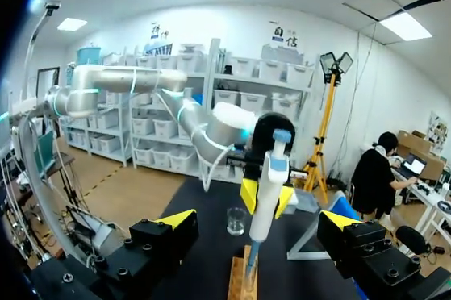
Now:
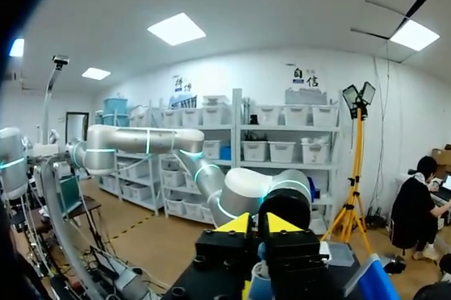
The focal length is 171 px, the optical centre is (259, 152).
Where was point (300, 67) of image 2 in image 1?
[282, 26]
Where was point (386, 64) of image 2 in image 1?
[369, 42]
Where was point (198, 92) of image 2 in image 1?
[174, 40]
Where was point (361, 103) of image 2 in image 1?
[337, 70]
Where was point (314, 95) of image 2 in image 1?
[291, 54]
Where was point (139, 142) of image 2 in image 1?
[126, 81]
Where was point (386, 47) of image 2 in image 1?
[373, 28]
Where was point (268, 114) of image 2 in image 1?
[243, 66]
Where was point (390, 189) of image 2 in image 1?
[353, 157]
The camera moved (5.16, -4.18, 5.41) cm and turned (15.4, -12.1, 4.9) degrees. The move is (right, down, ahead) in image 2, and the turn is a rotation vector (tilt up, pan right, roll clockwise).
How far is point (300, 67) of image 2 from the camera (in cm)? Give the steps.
Match in image 1: (282, 26)
Lens distortion: too large to triangulate
Estimated depth ≈ 219.1 cm
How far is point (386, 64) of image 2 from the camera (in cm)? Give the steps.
Match in image 1: (369, 42)
Lens distortion: too large to triangulate
Estimated depth ≈ 190.5 cm
